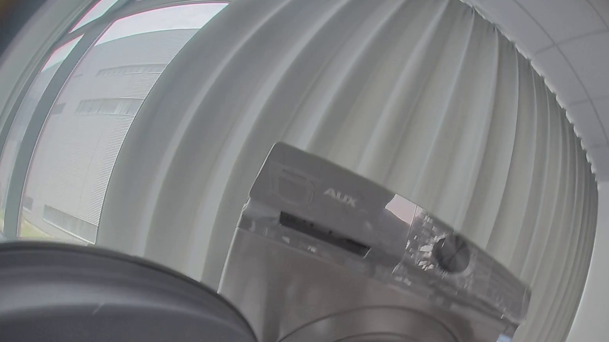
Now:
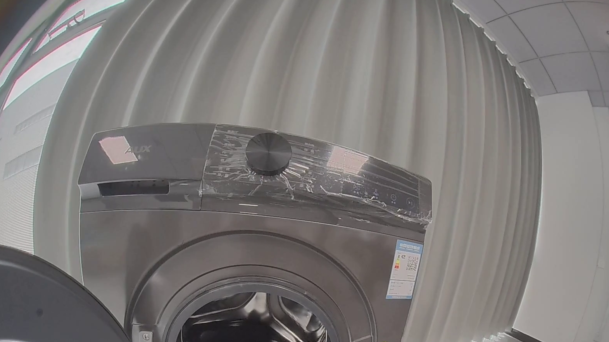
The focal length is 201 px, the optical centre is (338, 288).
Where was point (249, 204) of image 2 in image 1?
[425, 290]
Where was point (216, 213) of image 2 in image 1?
[399, 290]
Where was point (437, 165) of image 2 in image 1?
[511, 245]
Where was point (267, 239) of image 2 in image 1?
[425, 320]
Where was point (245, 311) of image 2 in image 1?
out of view
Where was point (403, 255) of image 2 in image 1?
out of view
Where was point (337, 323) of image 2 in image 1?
out of view
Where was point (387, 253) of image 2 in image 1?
out of view
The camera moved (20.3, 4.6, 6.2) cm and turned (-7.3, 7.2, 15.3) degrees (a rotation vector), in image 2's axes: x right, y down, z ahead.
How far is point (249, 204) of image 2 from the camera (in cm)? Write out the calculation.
Same point in image 1: (425, 290)
Lens distortion: too large to triangulate
Depth by eye ≈ 23.8 cm
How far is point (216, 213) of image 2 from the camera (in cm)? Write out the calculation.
Same point in image 1: (399, 290)
Lens distortion: too large to triangulate
Depth by eye ≈ 22.7 cm
